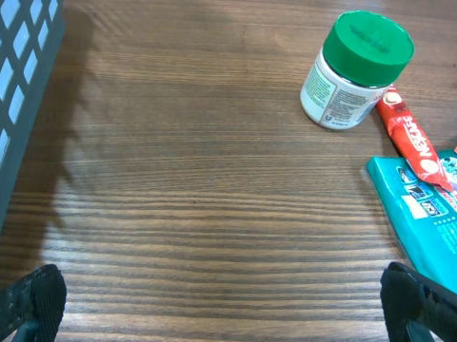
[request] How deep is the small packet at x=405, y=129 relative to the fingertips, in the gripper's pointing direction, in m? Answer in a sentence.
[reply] It's 0.207 metres.
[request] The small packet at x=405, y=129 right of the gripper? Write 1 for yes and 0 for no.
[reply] 1
